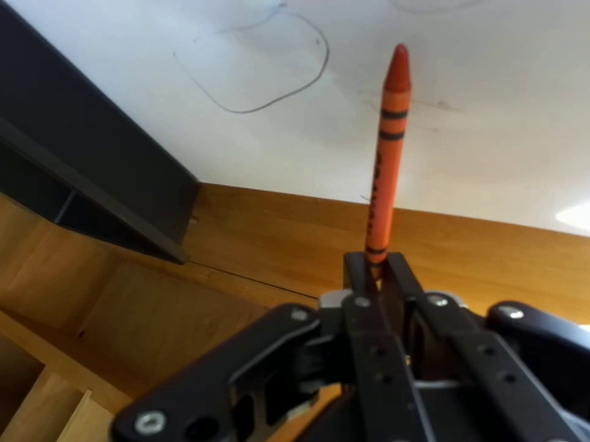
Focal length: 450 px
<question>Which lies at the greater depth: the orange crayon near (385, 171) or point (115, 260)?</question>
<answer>Point (115, 260) sits farther back.</answer>
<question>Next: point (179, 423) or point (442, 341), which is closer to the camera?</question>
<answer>That's point (179, 423).</answer>
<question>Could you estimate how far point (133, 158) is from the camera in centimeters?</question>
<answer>Looks like 24 centimetres.</answer>
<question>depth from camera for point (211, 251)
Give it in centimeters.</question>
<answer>Roughly 44 centimetres.</answer>
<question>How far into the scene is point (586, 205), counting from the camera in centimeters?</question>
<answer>Roughly 15 centimetres.</answer>
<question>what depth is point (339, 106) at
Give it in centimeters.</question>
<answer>Roughly 16 centimetres from the viewpoint.</answer>
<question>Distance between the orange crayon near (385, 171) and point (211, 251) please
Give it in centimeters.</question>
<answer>Around 33 centimetres.</answer>
